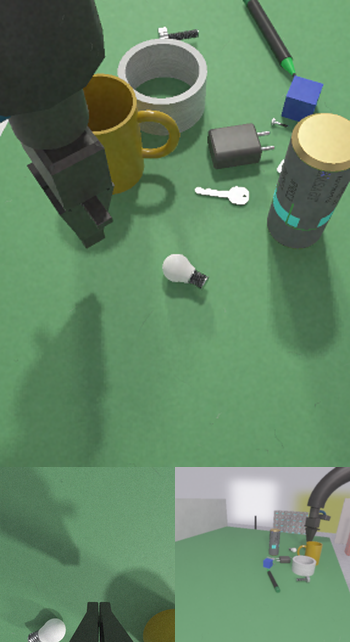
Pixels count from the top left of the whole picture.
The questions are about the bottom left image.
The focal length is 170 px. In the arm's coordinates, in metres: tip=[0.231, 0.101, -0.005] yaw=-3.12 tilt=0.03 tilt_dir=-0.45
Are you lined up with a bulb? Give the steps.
Bulb: pixel (49, 632)
Spot straight below the gripper: (98, 583)
Error right in the picture ≈ -0.051 m
Error up in the picture ≈ -0.046 m
Picture right, in the arm's axes = (cos(yaw), sin(yaw)) = (cos(-3.12), sin(-3.12)) = (-1.000, -0.022)
Picture up, in the arm's axes = (-sin(yaw), cos(yaw)) = (0.022, -1.000)
Move = error right × picture right + error up × picture up = -0.051 × (-1.000, -0.022) + (-0.046) × (0.022, -1.000) = (0.050, 0.047) m
New position = tip + move = (0.231, 0.101) + (0.050, 0.047) = (0.281, 0.148) m
Length of the move = √(0.050² + 0.047²) = 0.069 m
Lined up (within 0.02 m)? 0.069 ≥ 0.02, so no
